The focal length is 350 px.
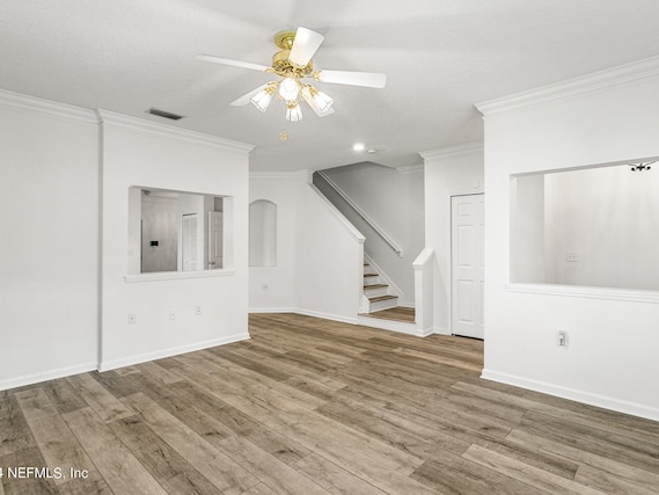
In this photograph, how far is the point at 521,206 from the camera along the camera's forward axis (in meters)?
3.84

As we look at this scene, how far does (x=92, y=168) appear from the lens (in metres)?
3.72

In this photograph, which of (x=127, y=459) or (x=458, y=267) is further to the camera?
(x=458, y=267)

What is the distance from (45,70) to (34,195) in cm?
122

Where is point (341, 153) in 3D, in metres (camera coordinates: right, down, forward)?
(0.18, -1.43, 5.36)

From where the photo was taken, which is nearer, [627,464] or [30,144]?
[627,464]

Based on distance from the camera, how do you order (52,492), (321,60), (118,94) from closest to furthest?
(52,492) → (321,60) → (118,94)

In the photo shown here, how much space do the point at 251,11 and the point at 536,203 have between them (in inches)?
147

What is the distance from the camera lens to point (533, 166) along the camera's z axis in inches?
126

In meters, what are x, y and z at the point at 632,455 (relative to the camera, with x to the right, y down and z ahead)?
(1.90, 1.30, 2.18)

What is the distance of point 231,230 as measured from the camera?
4.87 meters

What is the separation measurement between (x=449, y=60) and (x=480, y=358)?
3.13 meters

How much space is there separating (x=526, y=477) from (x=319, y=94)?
268 cm

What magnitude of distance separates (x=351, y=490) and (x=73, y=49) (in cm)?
337

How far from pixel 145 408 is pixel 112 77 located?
8.90 ft

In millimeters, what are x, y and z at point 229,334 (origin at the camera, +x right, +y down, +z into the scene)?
(-1352, 1180, 4776)

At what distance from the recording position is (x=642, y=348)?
269cm

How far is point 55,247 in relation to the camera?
11.4 feet

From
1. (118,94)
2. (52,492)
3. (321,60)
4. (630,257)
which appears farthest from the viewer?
(630,257)

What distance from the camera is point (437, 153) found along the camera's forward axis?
513 centimetres

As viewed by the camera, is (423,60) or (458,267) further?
(458,267)

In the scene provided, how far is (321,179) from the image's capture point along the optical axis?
26.0ft

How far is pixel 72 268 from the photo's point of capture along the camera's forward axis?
11.8ft
